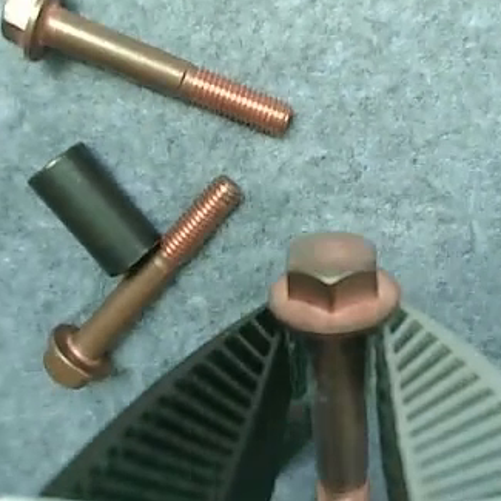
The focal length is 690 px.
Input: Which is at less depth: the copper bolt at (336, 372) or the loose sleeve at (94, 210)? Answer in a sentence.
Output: In this photo, of the copper bolt at (336, 372) and the loose sleeve at (94, 210), the one closer to the camera is the copper bolt.
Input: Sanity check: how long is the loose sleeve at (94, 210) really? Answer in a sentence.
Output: The physical length of the loose sleeve at (94, 210) comes to roughly 34 millimetres.
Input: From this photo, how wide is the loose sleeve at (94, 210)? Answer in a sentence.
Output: Edge to edge, the loose sleeve at (94, 210) spans 17 millimetres.
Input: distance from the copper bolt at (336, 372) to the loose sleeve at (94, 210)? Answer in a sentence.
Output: The actual distance between the copper bolt at (336, 372) and the loose sleeve at (94, 210) is close to 99 millimetres.
